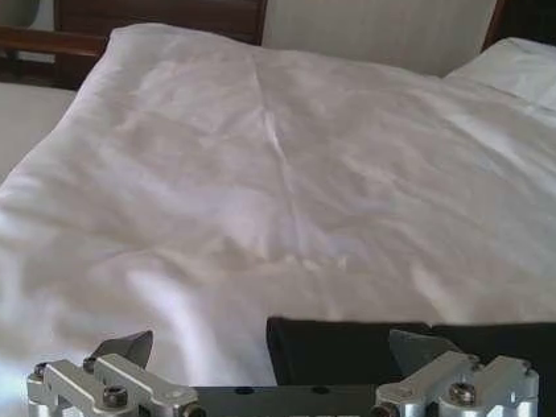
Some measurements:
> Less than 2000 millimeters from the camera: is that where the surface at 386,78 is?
Yes.
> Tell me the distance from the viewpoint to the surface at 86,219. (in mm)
Maybe 444 millimeters.
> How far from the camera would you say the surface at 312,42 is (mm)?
Somewhere near 3495 millimeters.
